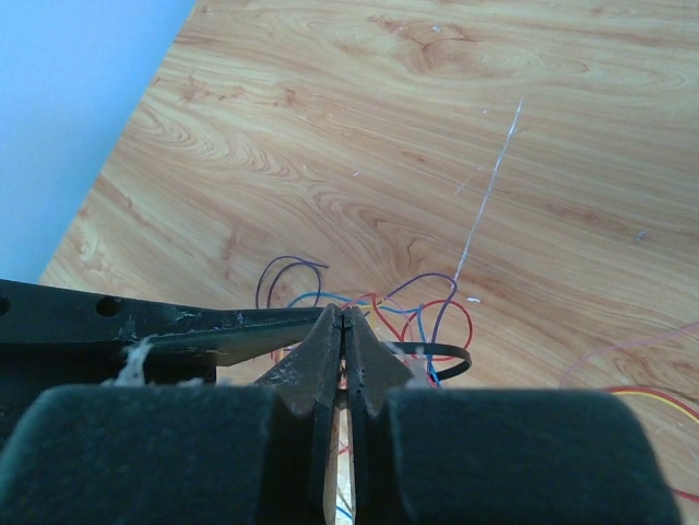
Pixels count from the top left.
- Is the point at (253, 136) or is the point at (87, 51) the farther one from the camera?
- the point at (87, 51)
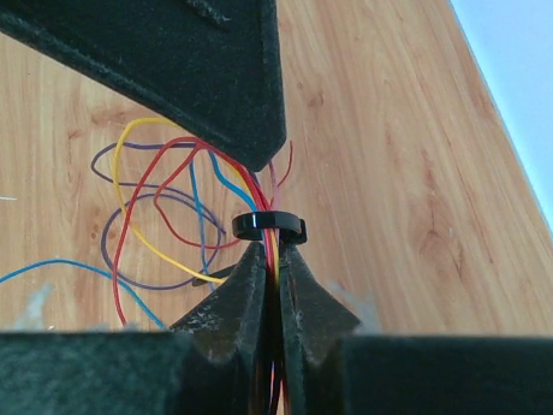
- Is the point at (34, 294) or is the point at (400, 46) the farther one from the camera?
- the point at (400, 46)
